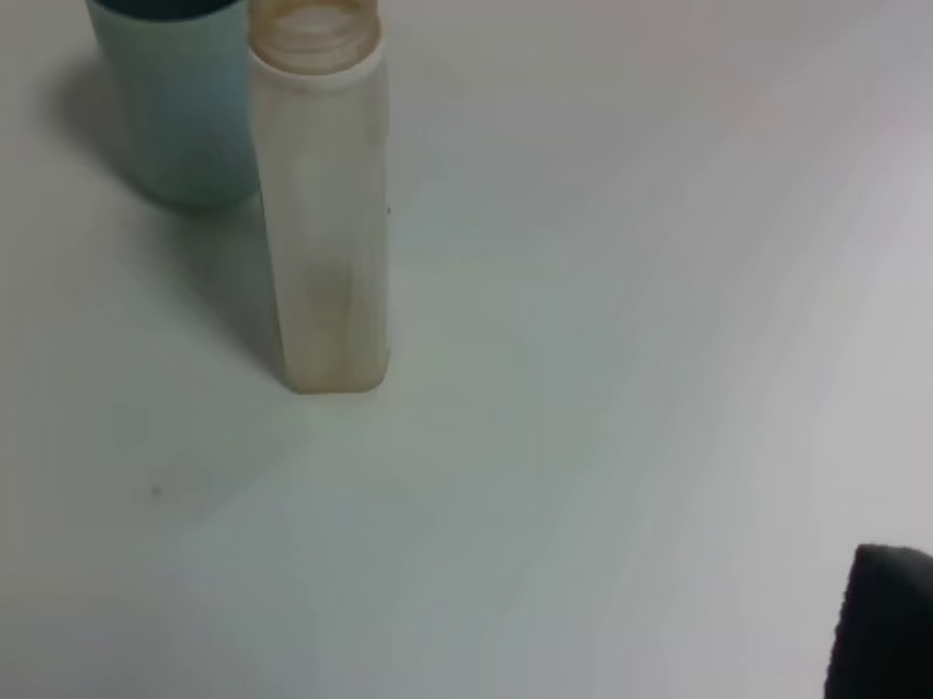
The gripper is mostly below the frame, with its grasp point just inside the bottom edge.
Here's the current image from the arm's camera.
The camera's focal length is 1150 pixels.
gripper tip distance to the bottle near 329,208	23.4 centimeters
